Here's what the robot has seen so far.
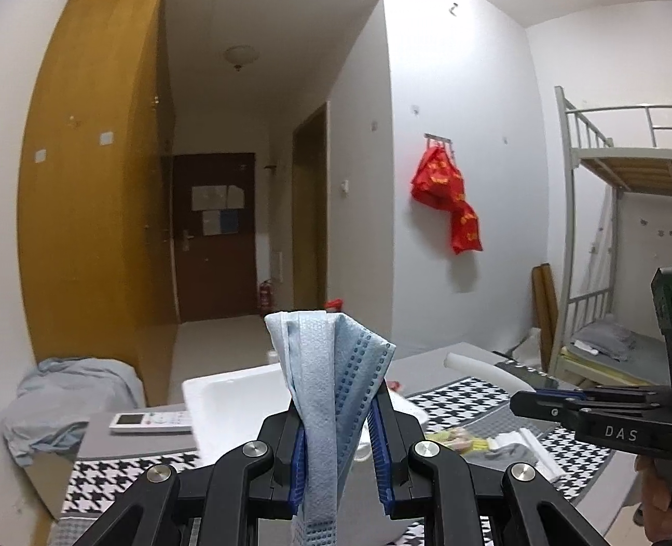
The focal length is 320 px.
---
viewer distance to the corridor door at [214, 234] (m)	3.69
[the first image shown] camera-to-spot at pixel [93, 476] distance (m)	0.28
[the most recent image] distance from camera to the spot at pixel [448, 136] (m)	1.66
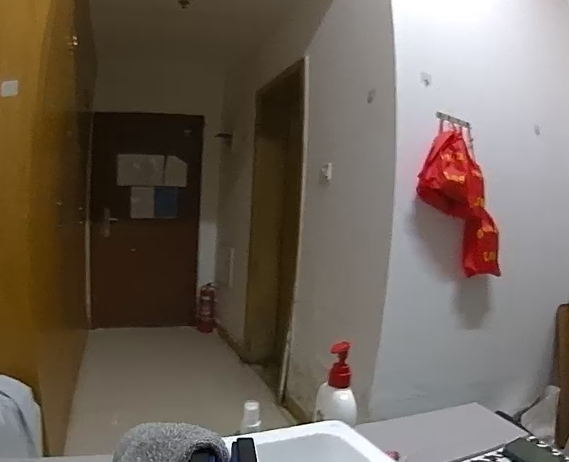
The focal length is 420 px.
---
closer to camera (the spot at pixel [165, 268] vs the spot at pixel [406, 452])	spot at pixel [406, 452]
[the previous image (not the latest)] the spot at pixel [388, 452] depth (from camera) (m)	0.07
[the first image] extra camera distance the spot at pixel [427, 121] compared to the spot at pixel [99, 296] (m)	0.47
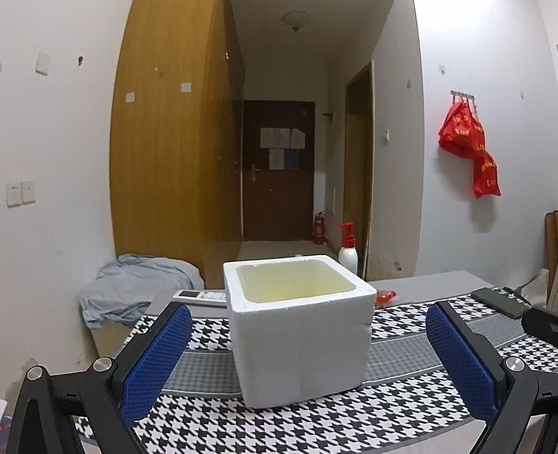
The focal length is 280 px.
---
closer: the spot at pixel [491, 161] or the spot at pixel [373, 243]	spot at pixel [491, 161]
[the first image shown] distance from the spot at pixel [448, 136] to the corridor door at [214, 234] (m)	2.95
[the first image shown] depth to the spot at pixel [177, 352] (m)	2.67
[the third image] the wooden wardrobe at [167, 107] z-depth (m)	1.43
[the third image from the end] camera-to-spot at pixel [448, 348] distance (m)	0.80
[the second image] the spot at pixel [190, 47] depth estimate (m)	3.41
